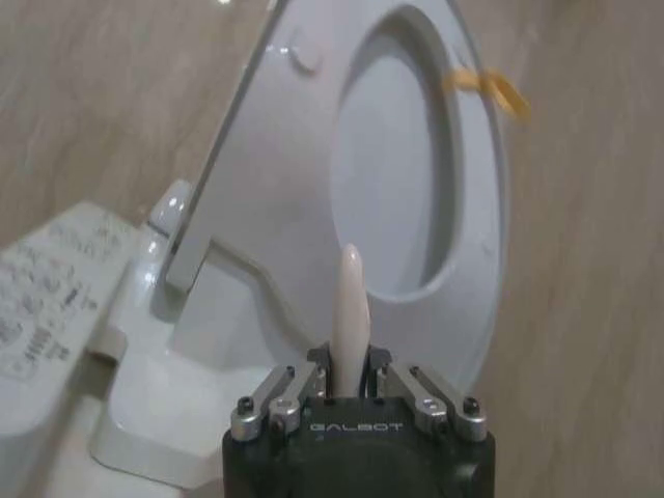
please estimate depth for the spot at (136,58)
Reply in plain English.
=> The distance from the camera to the spot at (136,58) is 54.2 cm.
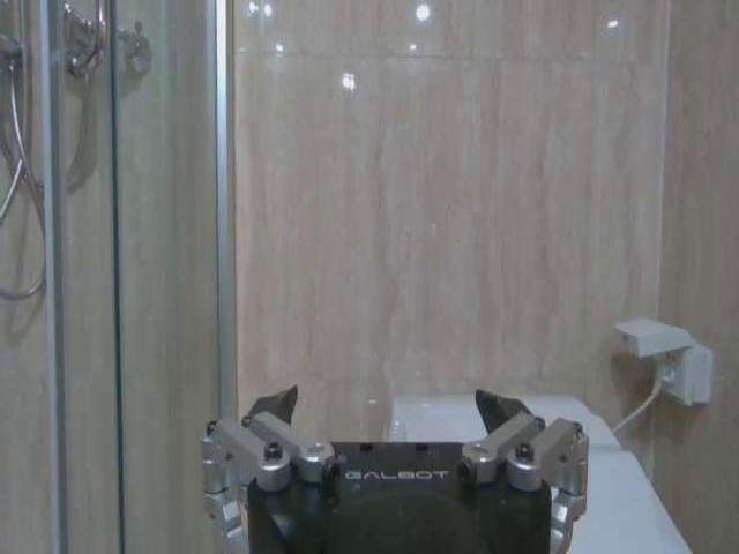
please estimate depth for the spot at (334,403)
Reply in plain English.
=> The distance from the camera to the spot at (334,403) is 90.0 cm.
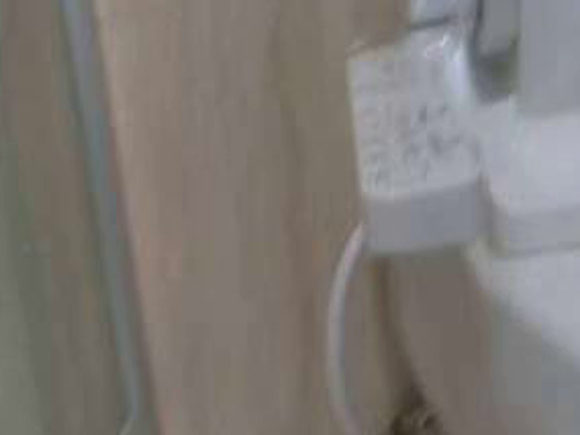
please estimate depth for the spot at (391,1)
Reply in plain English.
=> The distance from the camera to the spot at (391,1) is 81.8 cm.
